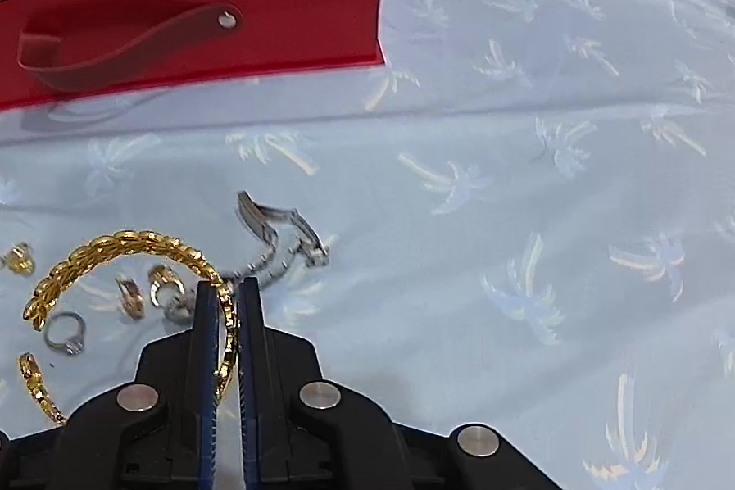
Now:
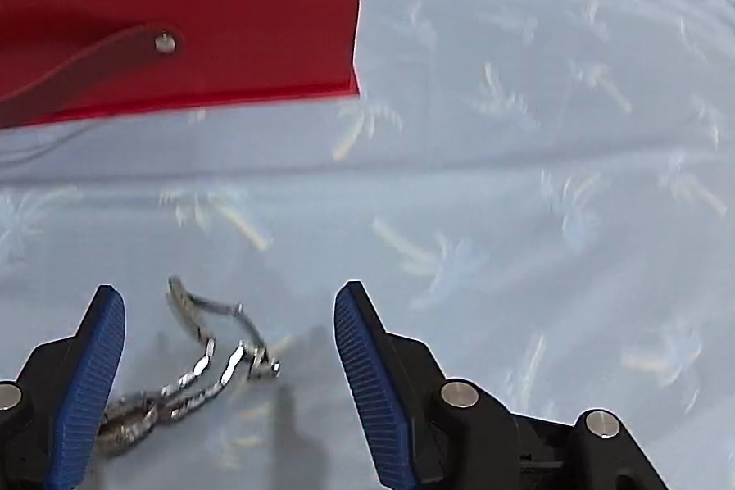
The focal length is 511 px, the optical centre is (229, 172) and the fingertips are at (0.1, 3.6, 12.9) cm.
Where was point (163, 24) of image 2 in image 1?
[225, 4]
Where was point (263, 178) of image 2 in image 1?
[308, 124]
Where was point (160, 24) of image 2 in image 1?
[223, 4]
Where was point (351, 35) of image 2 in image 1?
[375, 15]
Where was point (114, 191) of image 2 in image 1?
[187, 136]
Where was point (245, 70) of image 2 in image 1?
[290, 43]
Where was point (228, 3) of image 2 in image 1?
out of view
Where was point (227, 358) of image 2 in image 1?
[288, 248]
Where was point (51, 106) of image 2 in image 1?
[128, 76]
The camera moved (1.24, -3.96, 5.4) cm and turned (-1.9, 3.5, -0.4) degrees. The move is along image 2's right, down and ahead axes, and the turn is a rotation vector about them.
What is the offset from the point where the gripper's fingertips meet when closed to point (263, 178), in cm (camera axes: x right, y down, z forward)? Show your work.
In image 1: (308, 124)
Lens distortion: small
Corrected for the turn = (308, 124) rotated by (1.9, -3.5, 0.4) degrees = (277, 108)
Disparity in y = 108 - 178 = -70 px
Pixels from centre = 108 - 172 = -64 px
Depth = (focal length * move down - pixels from centre * move ahead) / disparity = (511 * (-3.96) - (-64) * 5.4) / (-70) = (-2023.56 - (-345.6)) / (-70) = -1677.96 / (-70) = 24.0 cm
Right of the camera = (x - centre x) * depth / focal length = (263 - 229) * 24.0 / 511 = 1.6 cm
Down from the camera = (y - centre y) * depth / focal length = (178 - 172) * 24.0 / 511 = 0.3 cm
From the fingertips = (right, down, depth) - fingertips = (1.6, 0.3, 24.0) - (0.1, 3.6, 12.9) = (1.5, -3.3, 11.1) cm
Between the fingers? no
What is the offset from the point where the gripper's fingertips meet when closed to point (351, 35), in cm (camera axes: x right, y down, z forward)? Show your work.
In image 1: (375, 15)
Lens distortion: too large to triangulate
Estimated depth ~ 24.2 cm
Right of the camera ~ 6.0 cm
Down from the camera ~ -6.8 cm
From the fingertips = (right, down, depth) - fingertips = (6.0, -6.8, 24.2) - (0.1, 3.6, 12.9) = (5.9, -10.4, 11.3) cm
Between the fingers? no
